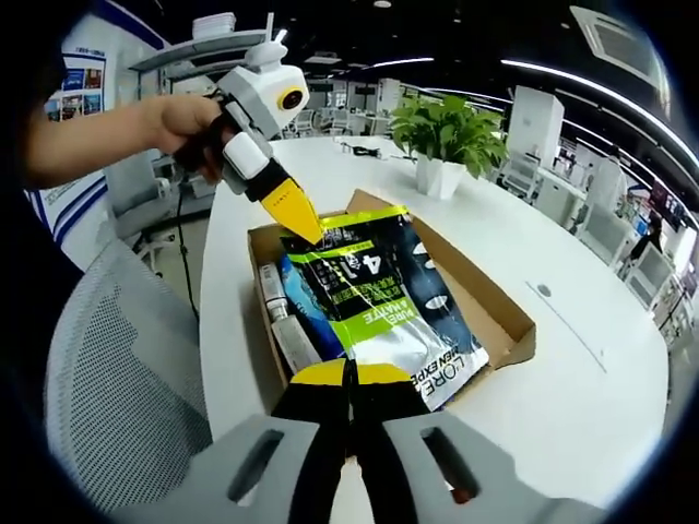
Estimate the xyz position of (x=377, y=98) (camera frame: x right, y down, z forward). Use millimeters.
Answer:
(795, -4831, 5689)

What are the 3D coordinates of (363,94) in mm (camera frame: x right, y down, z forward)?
(371, -4998, 5685)

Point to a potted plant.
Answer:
(446, 142)

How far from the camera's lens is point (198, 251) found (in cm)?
159.9

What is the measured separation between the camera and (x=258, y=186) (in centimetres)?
14.8

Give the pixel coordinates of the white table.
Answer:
(590, 404)

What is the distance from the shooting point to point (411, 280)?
0.170 meters

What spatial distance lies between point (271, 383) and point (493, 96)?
6.845 metres

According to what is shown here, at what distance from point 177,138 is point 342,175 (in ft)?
2.180

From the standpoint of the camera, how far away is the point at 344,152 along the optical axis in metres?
1.089

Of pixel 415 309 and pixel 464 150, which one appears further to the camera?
pixel 464 150

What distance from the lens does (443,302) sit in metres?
0.167

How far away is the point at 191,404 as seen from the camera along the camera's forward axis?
0.603 feet

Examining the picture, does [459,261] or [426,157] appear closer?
[459,261]

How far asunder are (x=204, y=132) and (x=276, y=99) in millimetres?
71

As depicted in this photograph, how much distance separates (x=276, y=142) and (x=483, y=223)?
4.459 feet

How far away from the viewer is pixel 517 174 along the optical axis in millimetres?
2403

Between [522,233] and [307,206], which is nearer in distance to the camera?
[307,206]

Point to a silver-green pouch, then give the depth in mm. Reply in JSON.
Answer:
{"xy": [377, 311], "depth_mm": 154}

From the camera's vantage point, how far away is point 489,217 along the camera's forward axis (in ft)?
1.993

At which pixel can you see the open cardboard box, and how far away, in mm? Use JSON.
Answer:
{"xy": [497, 317], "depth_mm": 284}
